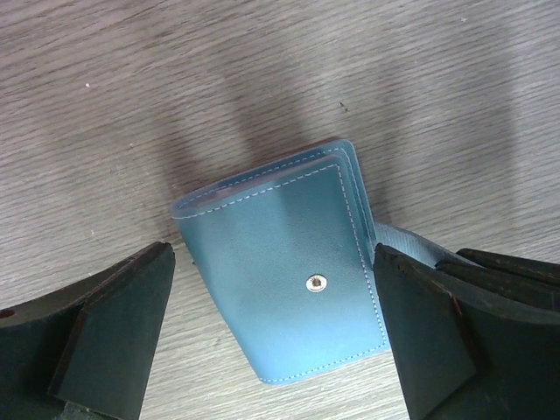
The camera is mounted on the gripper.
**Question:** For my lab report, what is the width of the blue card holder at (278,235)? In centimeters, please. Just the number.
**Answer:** 8

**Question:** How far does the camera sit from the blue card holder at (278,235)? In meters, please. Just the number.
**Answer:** 0.14

